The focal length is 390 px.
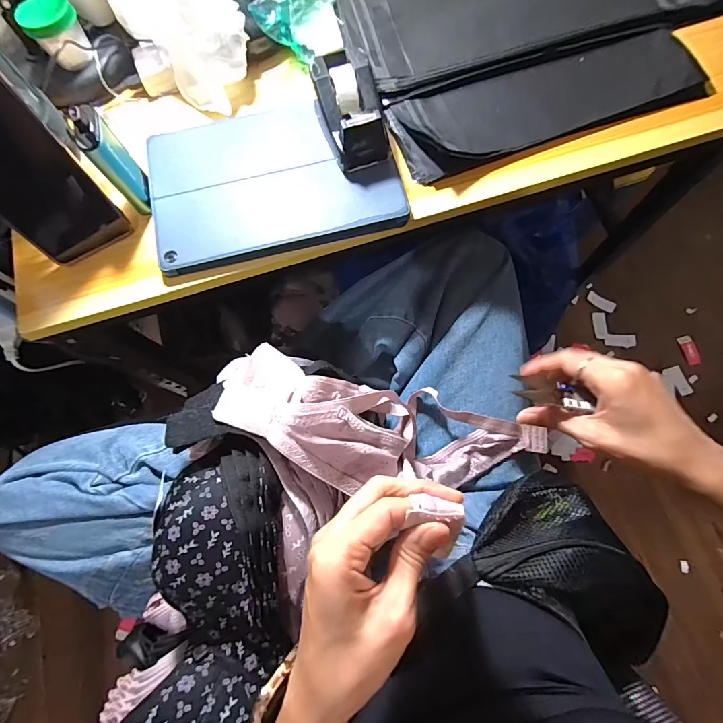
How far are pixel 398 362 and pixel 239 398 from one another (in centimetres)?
20.1

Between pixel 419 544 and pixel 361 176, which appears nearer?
pixel 419 544

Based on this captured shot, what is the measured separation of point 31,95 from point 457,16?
423mm

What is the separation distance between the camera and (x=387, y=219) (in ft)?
1.208

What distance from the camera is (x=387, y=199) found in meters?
0.369

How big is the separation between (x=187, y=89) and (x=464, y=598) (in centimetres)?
55.9

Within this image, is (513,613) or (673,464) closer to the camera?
(673,464)

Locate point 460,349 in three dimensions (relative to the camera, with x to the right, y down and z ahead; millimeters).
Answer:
(115, -14, 451)

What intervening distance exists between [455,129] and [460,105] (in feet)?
0.108

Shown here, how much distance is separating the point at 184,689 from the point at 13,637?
939 millimetres

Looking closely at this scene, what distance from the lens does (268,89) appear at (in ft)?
1.392

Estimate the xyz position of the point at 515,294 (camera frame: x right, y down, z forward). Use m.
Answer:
(0.193, -0.084, 0.486)

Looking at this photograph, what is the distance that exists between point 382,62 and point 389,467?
0.402 meters

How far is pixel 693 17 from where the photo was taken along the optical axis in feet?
1.337

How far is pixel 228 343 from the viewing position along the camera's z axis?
3.340ft

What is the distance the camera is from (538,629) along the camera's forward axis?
1.028ft

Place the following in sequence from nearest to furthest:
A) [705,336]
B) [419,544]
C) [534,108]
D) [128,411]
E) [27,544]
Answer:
[419,544], [27,544], [534,108], [128,411], [705,336]

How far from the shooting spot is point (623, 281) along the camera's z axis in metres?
1.040

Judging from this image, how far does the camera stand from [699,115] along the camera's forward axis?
0.394 meters

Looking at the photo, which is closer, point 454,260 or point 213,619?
point 213,619

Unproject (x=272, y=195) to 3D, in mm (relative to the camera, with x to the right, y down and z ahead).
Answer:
(-90, -167, 391)

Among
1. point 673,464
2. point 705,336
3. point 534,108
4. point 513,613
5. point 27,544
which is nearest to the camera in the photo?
point 673,464

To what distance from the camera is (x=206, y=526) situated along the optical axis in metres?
0.278
